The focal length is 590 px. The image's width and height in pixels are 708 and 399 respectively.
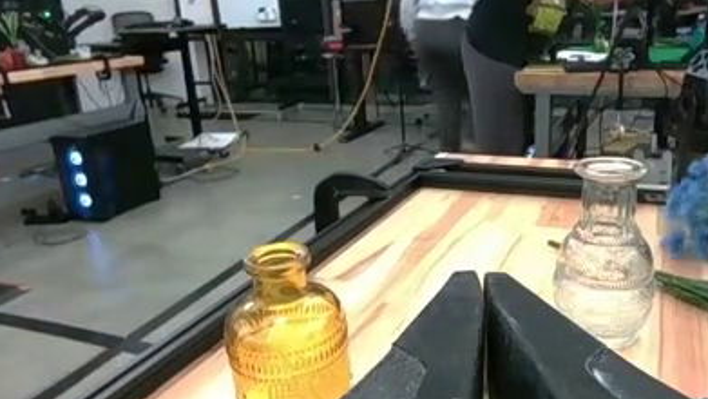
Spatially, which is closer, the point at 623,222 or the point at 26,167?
the point at 623,222

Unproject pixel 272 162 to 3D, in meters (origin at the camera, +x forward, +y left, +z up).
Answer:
(4.322, 0.569, 0.267)

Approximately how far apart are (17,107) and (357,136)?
7.717ft

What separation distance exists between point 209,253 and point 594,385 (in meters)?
2.904

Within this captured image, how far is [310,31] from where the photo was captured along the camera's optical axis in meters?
5.409

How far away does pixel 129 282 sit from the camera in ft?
8.633

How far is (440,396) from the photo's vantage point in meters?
0.062

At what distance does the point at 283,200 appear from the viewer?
139.02 inches

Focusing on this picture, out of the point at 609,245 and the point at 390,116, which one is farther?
the point at 390,116

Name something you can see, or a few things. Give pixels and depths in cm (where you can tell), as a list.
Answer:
- clear vase (603, 253)
- table (598, 82): 181.9 cm
- amber vase (290, 343): 29.9 cm

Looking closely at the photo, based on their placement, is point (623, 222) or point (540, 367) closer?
point (540, 367)

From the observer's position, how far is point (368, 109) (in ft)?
17.152

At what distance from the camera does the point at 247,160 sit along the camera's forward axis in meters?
4.427

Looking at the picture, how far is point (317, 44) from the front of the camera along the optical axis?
5380mm

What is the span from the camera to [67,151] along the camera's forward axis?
10.927 feet

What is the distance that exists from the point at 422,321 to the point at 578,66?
2166mm

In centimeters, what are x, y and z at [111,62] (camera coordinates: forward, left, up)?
(356.4, 138.3, 79.0)

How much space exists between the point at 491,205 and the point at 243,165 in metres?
3.730
